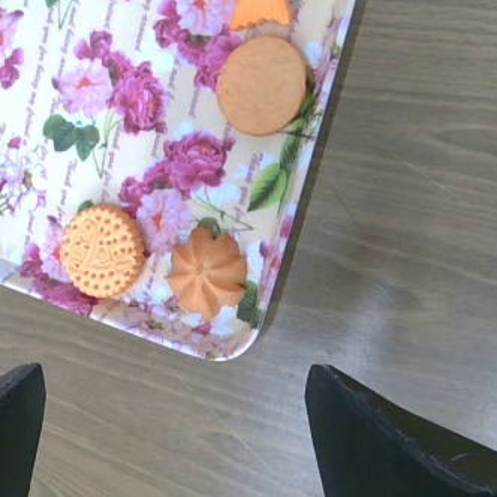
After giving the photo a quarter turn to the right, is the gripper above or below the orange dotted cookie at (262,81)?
Above.
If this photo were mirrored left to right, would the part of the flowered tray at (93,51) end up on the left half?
No.
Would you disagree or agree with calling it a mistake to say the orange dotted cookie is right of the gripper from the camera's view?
Disagree.
